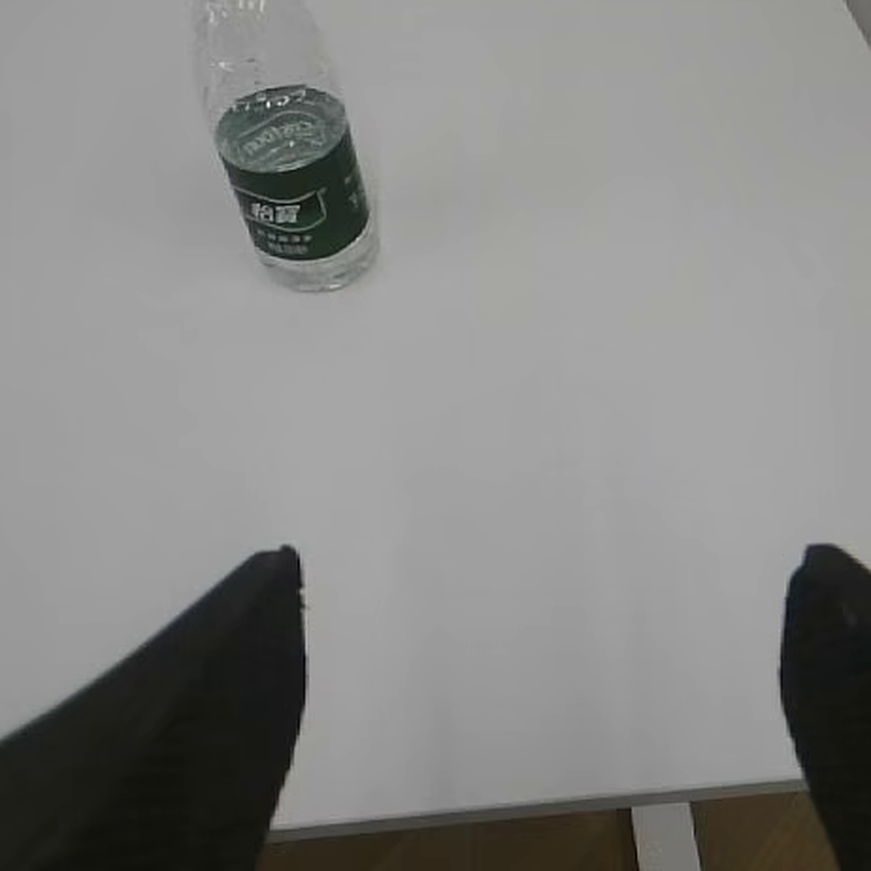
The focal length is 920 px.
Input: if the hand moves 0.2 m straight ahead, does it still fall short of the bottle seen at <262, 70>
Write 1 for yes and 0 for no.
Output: 1
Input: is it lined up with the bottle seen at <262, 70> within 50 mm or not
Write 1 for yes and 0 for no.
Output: 0
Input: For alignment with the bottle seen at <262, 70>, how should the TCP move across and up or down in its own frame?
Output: left: 0.105 m, then up: 0.033 m
